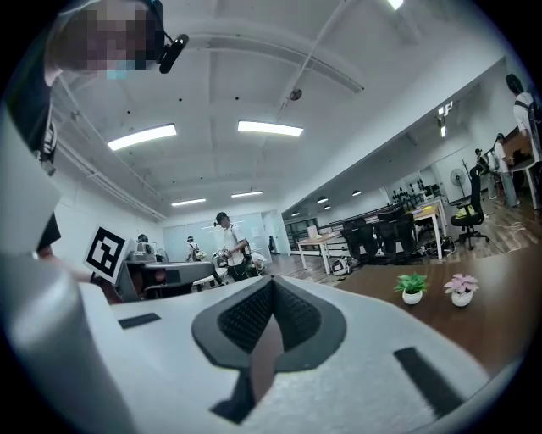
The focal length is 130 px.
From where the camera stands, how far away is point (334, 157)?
116.07 inches

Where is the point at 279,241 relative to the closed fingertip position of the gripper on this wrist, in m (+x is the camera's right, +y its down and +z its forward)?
(0.304, 1.243, 5.760)

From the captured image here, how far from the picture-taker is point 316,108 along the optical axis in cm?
239.1

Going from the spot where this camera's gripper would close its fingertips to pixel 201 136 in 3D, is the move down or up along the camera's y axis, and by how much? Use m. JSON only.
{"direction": "up", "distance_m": 1.975}

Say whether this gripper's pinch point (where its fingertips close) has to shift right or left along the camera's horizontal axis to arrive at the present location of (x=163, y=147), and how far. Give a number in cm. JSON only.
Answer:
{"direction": "left", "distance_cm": 282.3}

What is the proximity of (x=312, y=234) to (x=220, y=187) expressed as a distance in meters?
4.245

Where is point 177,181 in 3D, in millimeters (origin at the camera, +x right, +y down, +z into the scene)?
(-3573, -1186, 4064)

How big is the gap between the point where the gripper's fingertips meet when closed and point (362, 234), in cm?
214.7

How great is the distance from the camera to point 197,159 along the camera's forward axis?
338.8cm

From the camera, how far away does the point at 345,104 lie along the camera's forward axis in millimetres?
2148

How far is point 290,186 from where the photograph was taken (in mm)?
5260

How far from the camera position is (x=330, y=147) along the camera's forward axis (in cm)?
296.9

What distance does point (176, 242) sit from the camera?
4473mm

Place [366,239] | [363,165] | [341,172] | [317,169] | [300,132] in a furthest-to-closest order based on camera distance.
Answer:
[363,165] > [317,169] > [341,172] > [300,132] > [366,239]

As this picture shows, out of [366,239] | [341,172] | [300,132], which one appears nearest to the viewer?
[366,239]

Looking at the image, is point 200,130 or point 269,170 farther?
point 269,170

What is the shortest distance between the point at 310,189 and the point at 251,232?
10.006 ft

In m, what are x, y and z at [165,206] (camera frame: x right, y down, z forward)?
(-4.642, -0.305, 4.572)

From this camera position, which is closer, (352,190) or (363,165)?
(363,165)

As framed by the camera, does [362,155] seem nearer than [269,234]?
Yes

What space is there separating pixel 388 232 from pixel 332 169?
2287 millimetres

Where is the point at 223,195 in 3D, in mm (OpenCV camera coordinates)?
(-2240, -832, 5621)

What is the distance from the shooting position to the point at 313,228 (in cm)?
338.6

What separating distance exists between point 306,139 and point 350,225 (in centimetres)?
294.3

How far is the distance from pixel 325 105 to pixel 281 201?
443.9 cm

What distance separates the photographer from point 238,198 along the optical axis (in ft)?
18.898

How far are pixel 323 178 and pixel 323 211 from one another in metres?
3.158
